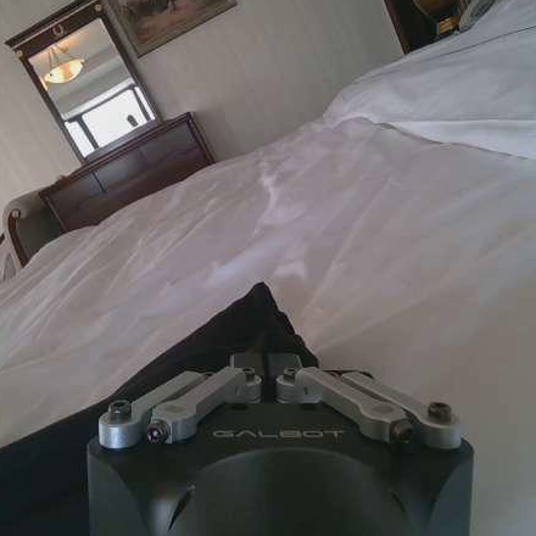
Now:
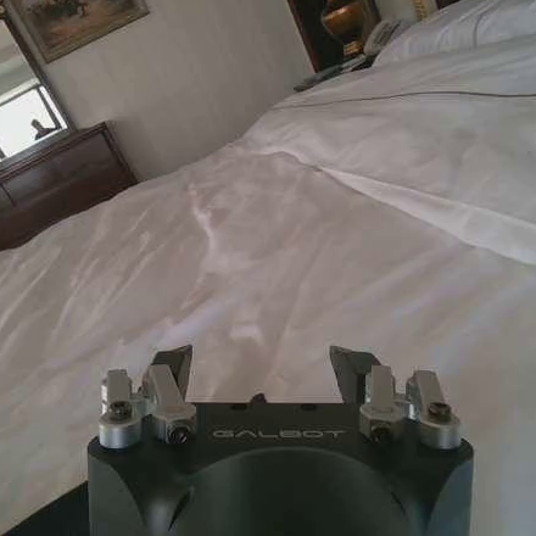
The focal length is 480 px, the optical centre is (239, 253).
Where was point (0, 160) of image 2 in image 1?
[94, 150]
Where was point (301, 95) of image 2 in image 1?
[382, 67]
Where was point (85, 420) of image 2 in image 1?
[121, 349]
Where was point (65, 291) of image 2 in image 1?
[130, 250]
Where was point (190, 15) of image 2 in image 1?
[277, 4]
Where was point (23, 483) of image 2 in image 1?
[57, 400]
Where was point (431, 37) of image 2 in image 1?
out of view
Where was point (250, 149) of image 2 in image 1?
[326, 123]
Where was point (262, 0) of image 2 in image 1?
out of view
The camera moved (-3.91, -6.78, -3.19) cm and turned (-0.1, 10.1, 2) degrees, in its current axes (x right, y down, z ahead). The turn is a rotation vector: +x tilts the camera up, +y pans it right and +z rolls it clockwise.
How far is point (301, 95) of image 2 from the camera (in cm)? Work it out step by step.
Match in image 1: (382, 67)
Lens distortion: small
Corrected for the turn = (382, 67) rotated by (0.1, -10.1, -2) degrees = (287, 69)
Shift in y = 69 - 95 = -26 px
Pixels from centre = 69 - 253 = -184 px
Depth = (focal length * move down - pixels from centre * move ahead) / shift = (480 * (-6.78) - (-184) * (-3.19)) / (-26) = (-3254.4 - 586.96) / (-26) = -3841.36 / (-26) = 147.7 cm
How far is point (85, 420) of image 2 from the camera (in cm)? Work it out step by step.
Match in image 1: (121, 349)
Lens distortion: small
Corrected for the turn = (121, 349) rotated by (0.1, -10.1, -2) degrees = (30, 360)
Shift in y = 360 - 420 = -60 px
Pixels from centre = 360 - 253 = 107 px
Depth = (focal length * move down - pixels from centre * move ahead) / shift = (480 * (-6.78) - 107 * (-3.19)) / (-60) = (-3254.4 - (-341.33)) / (-60) = -2913.07 / (-60) = 48.6 cm
